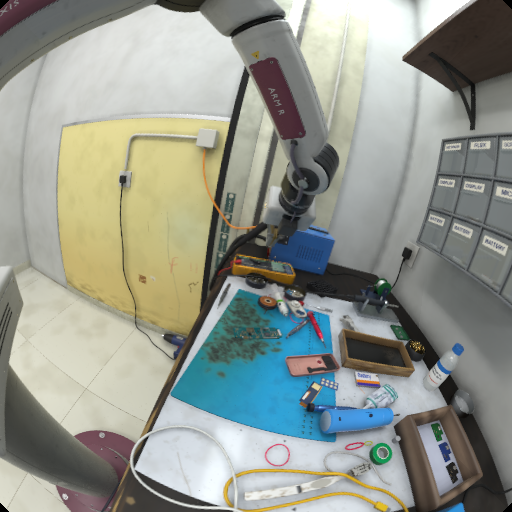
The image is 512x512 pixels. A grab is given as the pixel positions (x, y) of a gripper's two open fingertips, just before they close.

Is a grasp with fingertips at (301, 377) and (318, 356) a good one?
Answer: No

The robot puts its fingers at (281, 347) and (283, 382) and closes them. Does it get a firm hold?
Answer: No

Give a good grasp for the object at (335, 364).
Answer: [[306, 352], [319, 380]]

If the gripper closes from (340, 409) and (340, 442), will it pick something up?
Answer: Yes

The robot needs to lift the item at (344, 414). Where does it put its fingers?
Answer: [[343, 403], [358, 446]]

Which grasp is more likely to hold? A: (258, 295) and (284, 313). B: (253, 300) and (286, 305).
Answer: B

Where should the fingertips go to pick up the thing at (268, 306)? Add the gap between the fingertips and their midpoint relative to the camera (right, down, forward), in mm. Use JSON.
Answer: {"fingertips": [[253, 299], [285, 302]], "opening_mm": 80, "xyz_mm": [33, 108, 503]}

